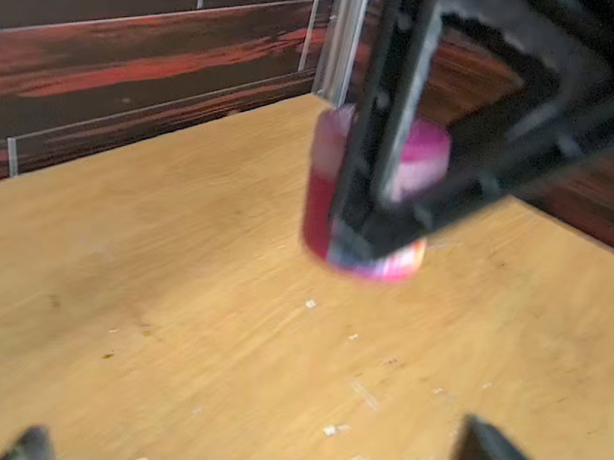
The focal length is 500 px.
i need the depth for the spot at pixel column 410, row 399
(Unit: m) 0.396
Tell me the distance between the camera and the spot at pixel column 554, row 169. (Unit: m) 0.112
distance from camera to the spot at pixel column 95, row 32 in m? 0.476
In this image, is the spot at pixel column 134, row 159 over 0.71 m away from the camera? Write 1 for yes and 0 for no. 0
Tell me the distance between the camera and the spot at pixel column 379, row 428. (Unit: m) 0.372
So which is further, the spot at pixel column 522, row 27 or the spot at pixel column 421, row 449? spot at pixel column 421, row 449
